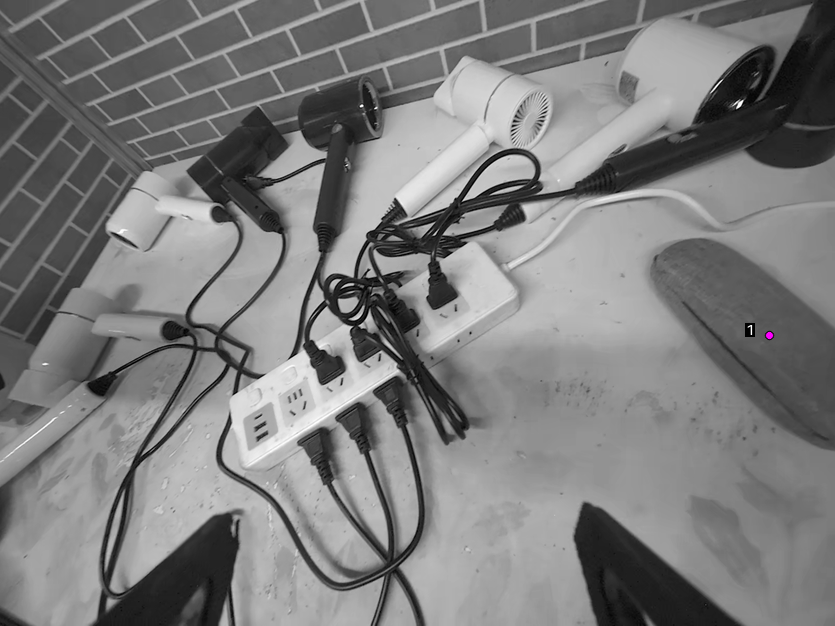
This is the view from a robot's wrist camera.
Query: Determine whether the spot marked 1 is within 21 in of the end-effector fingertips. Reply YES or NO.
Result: YES
